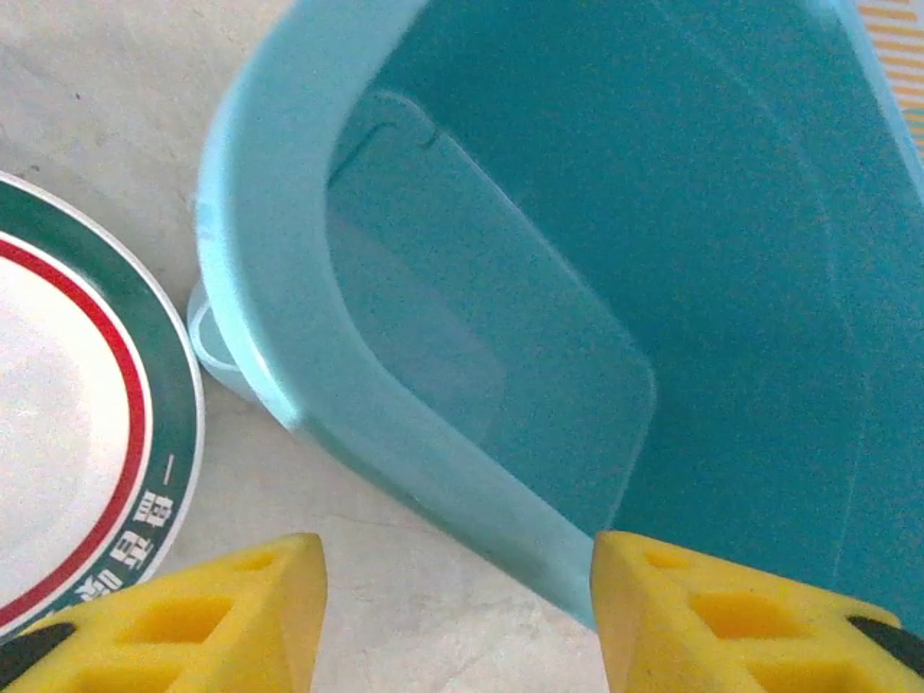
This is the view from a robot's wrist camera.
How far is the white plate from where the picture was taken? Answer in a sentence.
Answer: The white plate sits 8.4 in from the camera.
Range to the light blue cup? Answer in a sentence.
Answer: From where the picture was taken, the light blue cup is about 12.5 in away.
